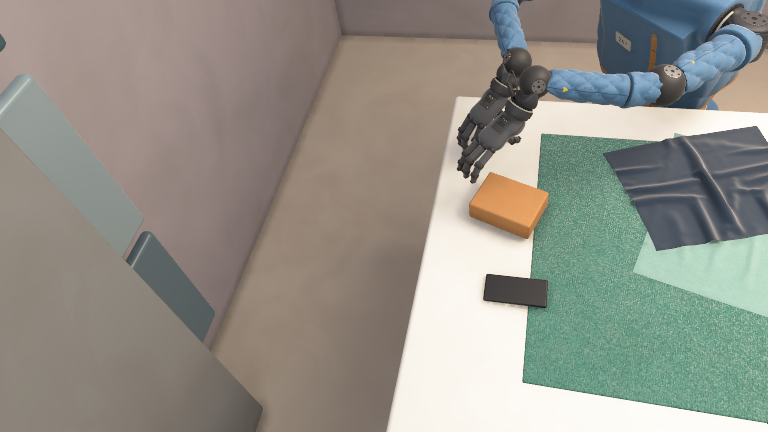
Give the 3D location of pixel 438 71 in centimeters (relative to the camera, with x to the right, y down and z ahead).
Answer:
(28.5, -75.6, 290.3)

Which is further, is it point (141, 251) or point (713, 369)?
point (141, 251)

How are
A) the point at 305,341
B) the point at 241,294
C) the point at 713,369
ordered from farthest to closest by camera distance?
the point at 241,294
the point at 305,341
the point at 713,369

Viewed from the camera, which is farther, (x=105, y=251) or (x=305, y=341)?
(x=305, y=341)

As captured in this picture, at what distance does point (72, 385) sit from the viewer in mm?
1052

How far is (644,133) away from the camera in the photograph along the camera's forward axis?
4.944ft

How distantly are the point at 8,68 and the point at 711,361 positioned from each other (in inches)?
61.90

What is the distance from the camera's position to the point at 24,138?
1013mm

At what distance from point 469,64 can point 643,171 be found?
1643 mm

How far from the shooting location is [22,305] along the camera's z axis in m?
0.92

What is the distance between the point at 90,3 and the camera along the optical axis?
1360 mm

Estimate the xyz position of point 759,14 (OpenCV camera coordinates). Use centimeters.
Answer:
(91.5, -49.1, 135.3)

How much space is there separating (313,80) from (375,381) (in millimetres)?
1586

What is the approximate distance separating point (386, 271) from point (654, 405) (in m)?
1.25

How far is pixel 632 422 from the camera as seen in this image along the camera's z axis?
3.540 ft

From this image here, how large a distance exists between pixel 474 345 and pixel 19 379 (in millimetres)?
856

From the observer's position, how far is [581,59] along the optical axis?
9.265 feet

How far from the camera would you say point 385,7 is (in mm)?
2983

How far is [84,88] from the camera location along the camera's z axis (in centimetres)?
136.9

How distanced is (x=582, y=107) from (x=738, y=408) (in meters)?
0.87

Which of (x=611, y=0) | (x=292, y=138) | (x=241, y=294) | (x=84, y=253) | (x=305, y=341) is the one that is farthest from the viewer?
(x=292, y=138)

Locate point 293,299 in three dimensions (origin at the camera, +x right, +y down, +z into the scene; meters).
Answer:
(-0.358, 0.331, 2.198)

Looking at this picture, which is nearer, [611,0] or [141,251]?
[141,251]
